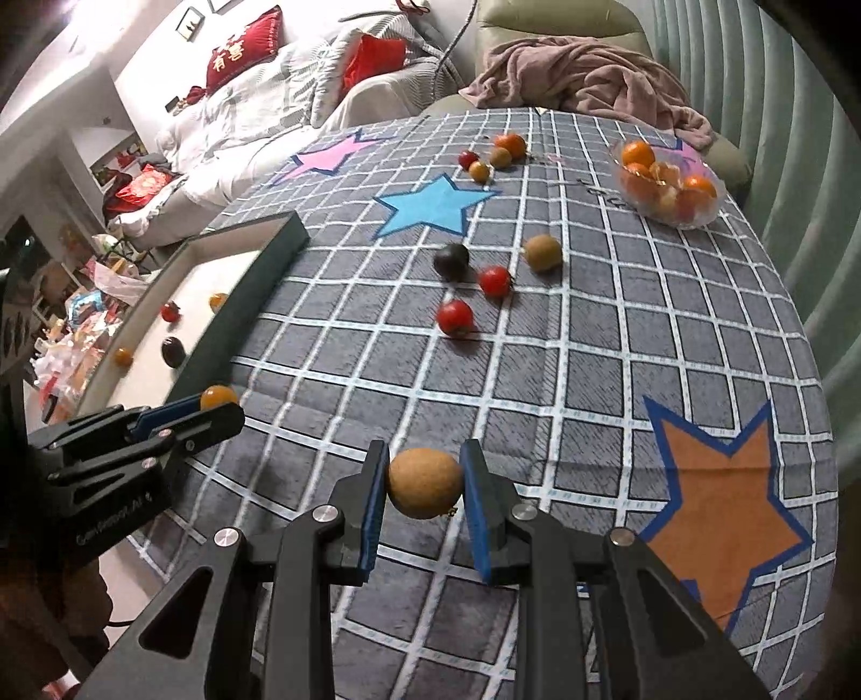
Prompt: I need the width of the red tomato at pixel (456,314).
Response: 2.1 cm

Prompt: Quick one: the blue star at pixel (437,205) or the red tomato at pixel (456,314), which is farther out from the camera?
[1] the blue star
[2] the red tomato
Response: [1] the blue star

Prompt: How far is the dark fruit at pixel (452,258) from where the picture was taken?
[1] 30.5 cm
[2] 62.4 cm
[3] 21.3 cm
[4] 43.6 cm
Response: [3] 21.3 cm

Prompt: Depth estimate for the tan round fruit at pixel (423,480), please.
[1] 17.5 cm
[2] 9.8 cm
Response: [2] 9.8 cm

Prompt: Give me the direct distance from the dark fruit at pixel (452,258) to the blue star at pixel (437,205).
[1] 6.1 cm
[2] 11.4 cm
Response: [2] 11.4 cm

